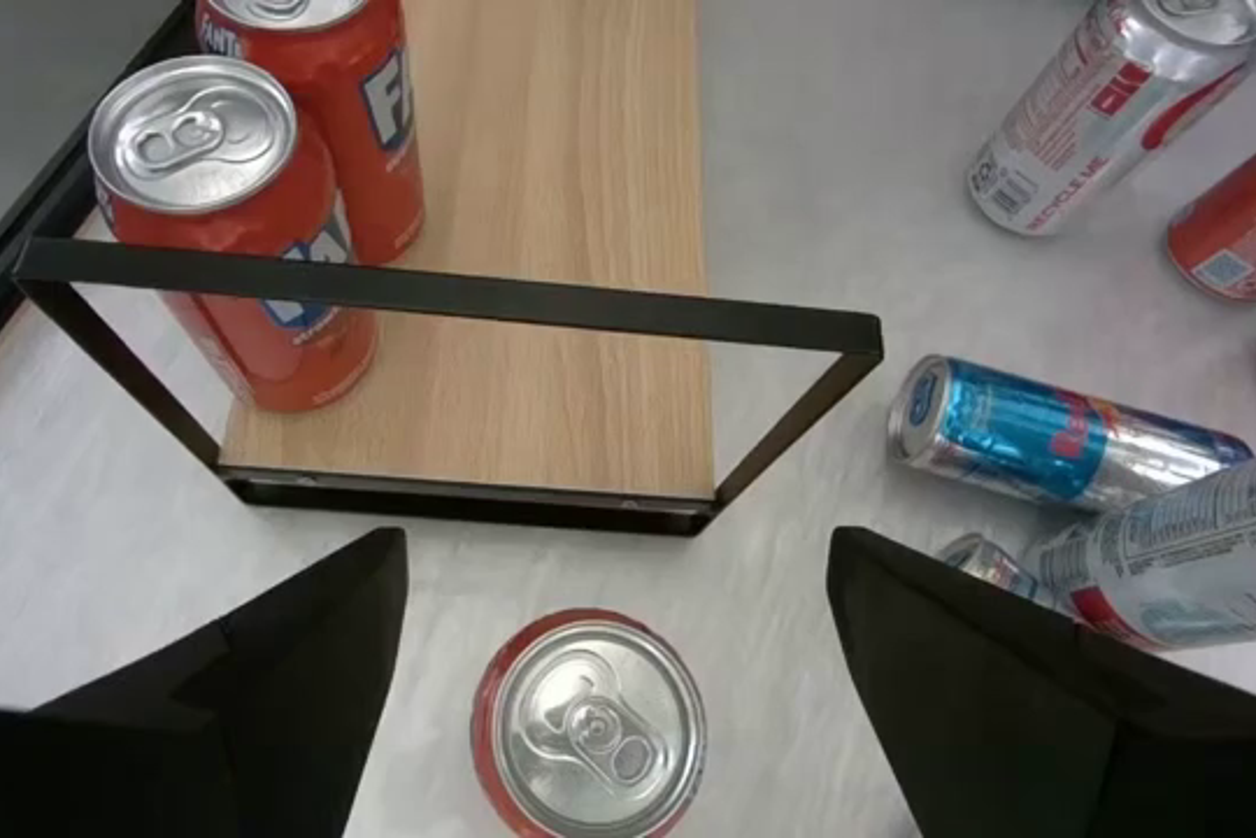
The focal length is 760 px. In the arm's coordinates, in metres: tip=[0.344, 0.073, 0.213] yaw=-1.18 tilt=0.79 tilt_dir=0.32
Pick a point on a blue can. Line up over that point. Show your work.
Blue can: at (1043, 443)
Spot straight below the gripper: (555, 660)
Offset right in the image ≈ 0.213 m
Offset up in the image ≈ 0.098 m
Image right, in the arm's axes = (cos(yaw), sin(yaw)) = (cos(-1.18), sin(-1.18)) = (0.381, -0.925)
Image up, in the arm's axes = (-sin(yaw), cos(yaw)) = (0.925, 0.381)
Move = offset right × image right + offset up × image up = 0.213 × (0.381, -0.925) + 0.098 × (0.925, 0.381) = (0.172, -0.160) m
Goal = tip + move = (0.344, 0.073) + (0.172, -0.160) = (0.516, -0.087) m
Distance to move = √(0.172² + (-0.160)²) = 0.235 m
Lined up to begin with (within 0.02 m)? 0.235 ≥ 0.02, so no
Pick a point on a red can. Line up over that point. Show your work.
Red can: at (326, 45)
Spot straight below the gripper: (555, 660)
Offset right in the image ≈ -0.069 m
Offset up in the image ≈ 0.165 m
Image right, in the arm's axes = (cos(yaw), sin(yaw)) = (cos(-1.18), sin(-1.18)) = (0.381, -0.925)
Image up, in the arm's axes = (-sin(yaw), cos(yaw)) = (0.925, 0.381)
Move = offset right × image right + offset up × image up = -0.069 × (0.381, -0.925) + 0.165 × (0.925, 0.381) = (0.126, 0.127) m
Goal = tip + move = (0.344, 0.073) + (0.126, 0.127) = (0.470, 0.200) m
Distance to move = √(0.126² + 0.127²) = 0.179 m
Lined up to begin with (within 0.02 m)? 0.179 ≥ 0.02, so no
